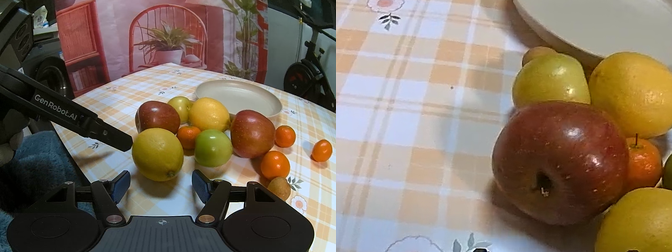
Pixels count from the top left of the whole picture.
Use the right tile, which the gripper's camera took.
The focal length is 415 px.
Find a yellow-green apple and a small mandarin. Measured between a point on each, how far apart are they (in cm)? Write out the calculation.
Yellow-green apple: at (552, 80), depth ~ 23.1 cm
Small mandarin: at (644, 163), depth ~ 22.5 cm
Gap across the image ~ 6.9 cm
Depth gap = 23.1 - 22.5 = 0.6 cm
Straight-line distance = sqrt(gap across the image**2 + depth gap**2) = sqrt(6.9**2 + 0.6**2) = 6.9 cm
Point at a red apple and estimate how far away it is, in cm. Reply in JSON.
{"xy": [561, 163], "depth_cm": 17.7}
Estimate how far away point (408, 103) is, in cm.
24.6
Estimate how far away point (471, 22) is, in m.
0.31
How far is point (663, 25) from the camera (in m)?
0.38
